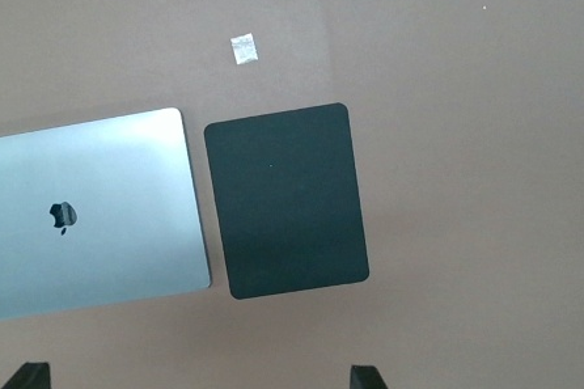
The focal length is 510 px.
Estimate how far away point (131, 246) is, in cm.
58.3
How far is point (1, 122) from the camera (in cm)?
58.3
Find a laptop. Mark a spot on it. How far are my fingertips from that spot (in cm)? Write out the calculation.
Where the fingertips would meet: pixel (201, 377), depth ≈ 16.4 cm
Laptop: pixel (67, 218), depth ≈ 58.1 cm
Ahead = object depth - fingertip depth = 58.1 - 16.4 = 41.7 cm
Right of the fingertips ≈ -18.0 cm
Down from the fingertips ≈ -2.4 cm
Total distance = √(ahead² + right² + down²) = √(41.7² + (-18.0)² + (-2.4)²) = 45.5 cm
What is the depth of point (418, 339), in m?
0.594
